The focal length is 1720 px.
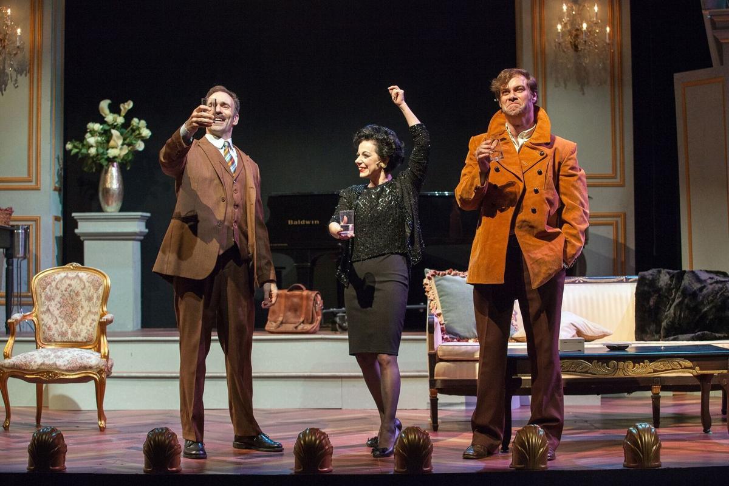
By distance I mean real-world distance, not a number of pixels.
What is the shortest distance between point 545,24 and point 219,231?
25.9ft

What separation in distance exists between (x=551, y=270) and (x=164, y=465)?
1.86 m

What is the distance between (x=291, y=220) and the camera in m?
14.1

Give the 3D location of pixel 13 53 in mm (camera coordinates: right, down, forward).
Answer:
(-3088, -1663, 15148)

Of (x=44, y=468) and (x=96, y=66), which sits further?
(x=96, y=66)

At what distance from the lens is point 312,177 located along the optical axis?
16094 mm

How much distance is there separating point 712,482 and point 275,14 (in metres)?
11.4

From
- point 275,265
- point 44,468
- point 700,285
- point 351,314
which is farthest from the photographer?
point 275,265

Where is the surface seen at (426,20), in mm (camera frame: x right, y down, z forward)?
(568, -2050, 15875)

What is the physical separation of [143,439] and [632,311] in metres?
3.95

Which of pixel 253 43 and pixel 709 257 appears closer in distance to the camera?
pixel 709 257

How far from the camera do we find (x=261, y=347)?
11.5m

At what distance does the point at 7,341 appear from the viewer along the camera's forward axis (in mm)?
11187

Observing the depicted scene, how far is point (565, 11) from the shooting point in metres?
14.7

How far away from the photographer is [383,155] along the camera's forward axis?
7559 mm

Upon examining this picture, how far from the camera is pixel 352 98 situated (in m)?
16.0

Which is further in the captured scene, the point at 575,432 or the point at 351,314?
the point at 575,432

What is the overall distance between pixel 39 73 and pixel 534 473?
10.8 m

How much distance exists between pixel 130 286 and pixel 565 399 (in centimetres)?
461

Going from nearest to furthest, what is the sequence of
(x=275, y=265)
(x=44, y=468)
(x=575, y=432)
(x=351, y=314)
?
(x=44, y=468) → (x=351, y=314) → (x=575, y=432) → (x=275, y=265)

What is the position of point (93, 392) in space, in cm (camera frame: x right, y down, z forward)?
(-181, 100, 1154)

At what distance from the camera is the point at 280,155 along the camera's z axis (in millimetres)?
16109

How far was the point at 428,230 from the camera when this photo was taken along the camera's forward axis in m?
13.8
